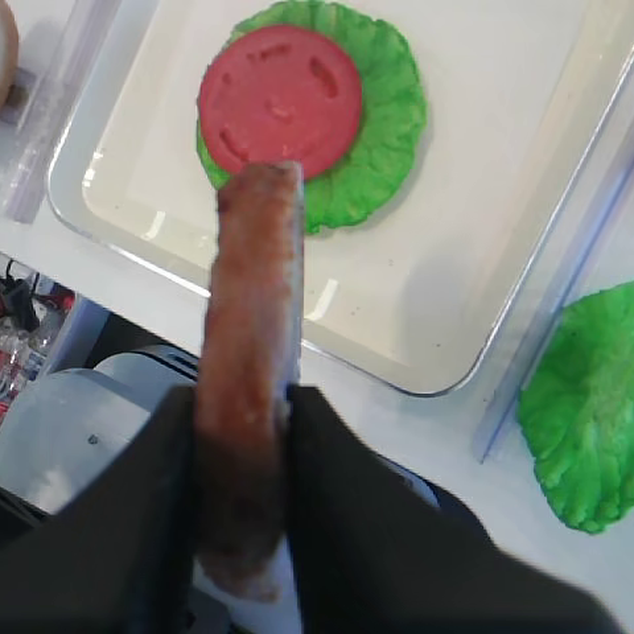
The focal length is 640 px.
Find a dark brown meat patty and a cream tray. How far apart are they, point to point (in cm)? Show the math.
Dark brown meat patty: at (252, 264), depth: about 10.5 cm
Cream tray: at (412, 297), depth: about 34.4 cm
Offset across the image: about 8.9 cm
Depth offset = 34.4 - 10.5 = 23.9 cm
Distance = sqrt(offset across the image^2 + depth offset^2) = sqrt(8.9^2 + 23.9^2) = 25.5 cm
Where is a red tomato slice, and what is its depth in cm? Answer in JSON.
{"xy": [280, 99], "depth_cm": 32.9}
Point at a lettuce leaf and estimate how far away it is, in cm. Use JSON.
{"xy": [379, 145], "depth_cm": 32.5}
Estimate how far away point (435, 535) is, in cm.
7.1
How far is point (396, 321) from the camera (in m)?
0.35
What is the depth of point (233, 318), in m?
0.10
